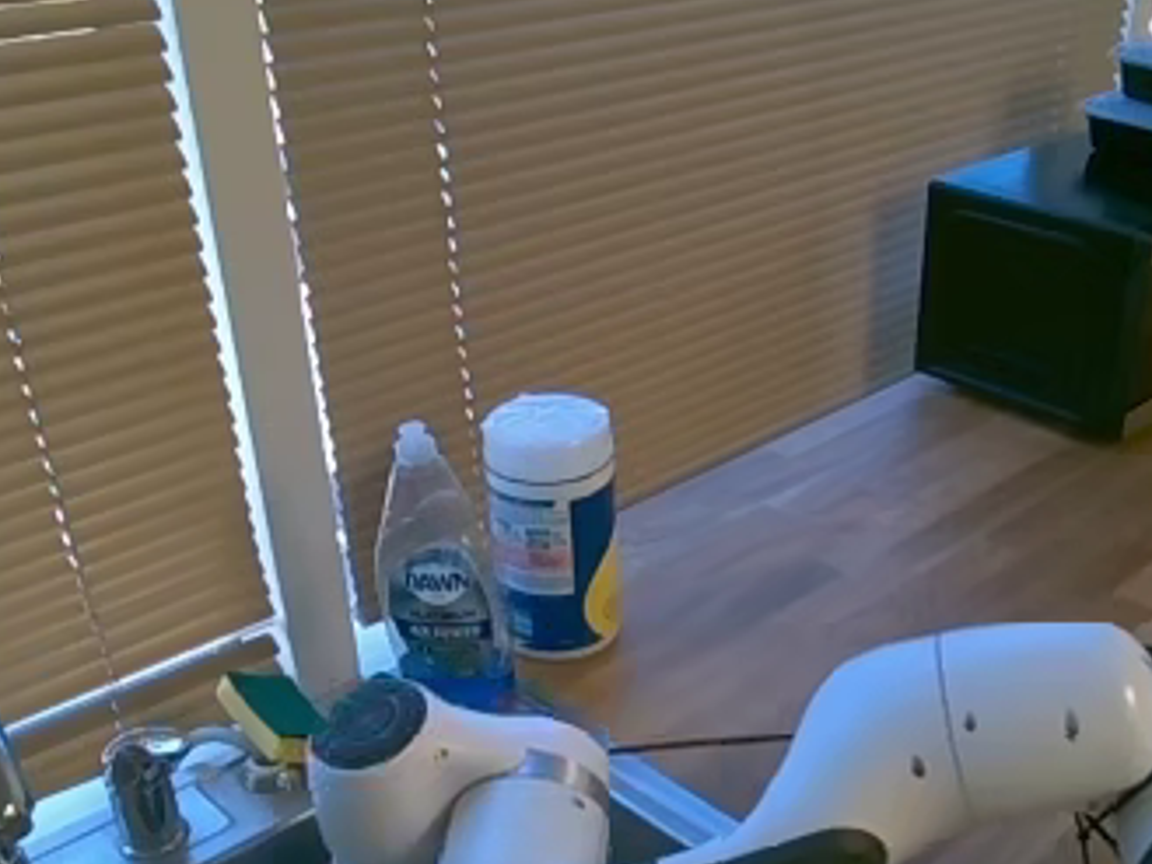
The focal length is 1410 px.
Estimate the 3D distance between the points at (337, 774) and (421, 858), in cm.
8.6
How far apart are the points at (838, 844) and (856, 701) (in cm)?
7.7
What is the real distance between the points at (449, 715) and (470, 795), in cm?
4.8
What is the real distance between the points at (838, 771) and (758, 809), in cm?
4.7
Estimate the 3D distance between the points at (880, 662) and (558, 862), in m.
0.207
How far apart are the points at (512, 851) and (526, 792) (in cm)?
4.1
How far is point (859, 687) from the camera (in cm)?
75.9
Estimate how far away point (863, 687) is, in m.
0.757
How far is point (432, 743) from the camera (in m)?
0.798
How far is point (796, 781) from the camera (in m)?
0.743
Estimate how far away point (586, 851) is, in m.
0.800
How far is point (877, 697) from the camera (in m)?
0.749
